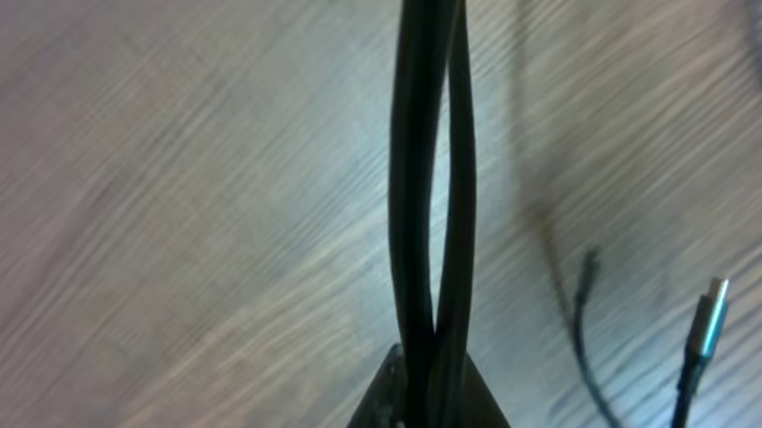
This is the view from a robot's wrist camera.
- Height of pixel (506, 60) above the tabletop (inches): 0.0
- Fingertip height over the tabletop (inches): 7.4
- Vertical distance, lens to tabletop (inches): 11.0
